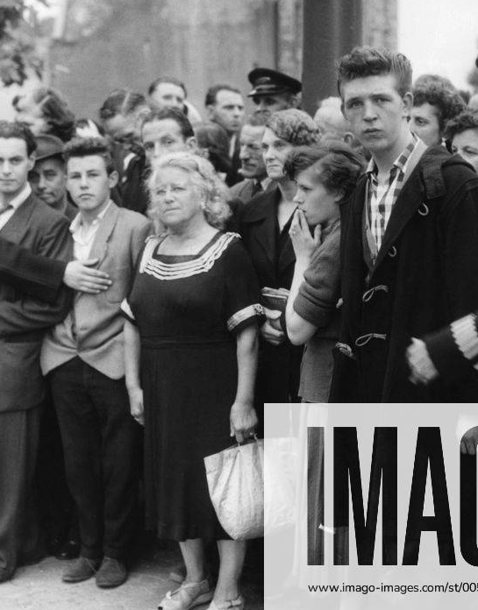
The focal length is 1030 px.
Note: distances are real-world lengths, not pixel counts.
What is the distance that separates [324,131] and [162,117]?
2.78 ft

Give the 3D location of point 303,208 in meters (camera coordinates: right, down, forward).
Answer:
(0.26, -0.40, 4.24)

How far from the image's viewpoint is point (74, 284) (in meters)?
5.03

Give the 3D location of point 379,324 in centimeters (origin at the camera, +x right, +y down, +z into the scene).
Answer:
(49, 7, 360)

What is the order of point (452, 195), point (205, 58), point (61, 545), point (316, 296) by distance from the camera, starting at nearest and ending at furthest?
point (452, 195), point (316, 296), point (61, 545), point (205, 58)

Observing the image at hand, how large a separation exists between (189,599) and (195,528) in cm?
39

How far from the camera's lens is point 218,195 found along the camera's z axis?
471 centimetres

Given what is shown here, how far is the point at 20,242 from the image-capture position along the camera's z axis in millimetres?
5185

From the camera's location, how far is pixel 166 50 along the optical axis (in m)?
23.9

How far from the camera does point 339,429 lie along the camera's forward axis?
3.84 m

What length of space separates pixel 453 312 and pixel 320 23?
105 inches

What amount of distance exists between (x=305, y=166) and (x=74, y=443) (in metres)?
1.94

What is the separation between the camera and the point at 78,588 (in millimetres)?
5092

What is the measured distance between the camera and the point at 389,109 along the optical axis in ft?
11.9

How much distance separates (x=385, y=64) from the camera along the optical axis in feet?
11.9

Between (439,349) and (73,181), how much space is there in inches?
101

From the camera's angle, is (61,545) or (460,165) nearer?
(460,165)

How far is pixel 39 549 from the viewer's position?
553 centimetres

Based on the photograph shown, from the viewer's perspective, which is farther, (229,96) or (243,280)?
(229,96)

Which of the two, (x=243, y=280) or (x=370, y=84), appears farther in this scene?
(x=243, y=280)

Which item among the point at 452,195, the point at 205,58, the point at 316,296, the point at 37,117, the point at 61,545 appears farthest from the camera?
the point at 205,58

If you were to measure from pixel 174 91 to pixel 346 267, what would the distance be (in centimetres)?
353

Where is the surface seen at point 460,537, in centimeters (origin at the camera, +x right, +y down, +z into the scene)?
(80, 84, 367)
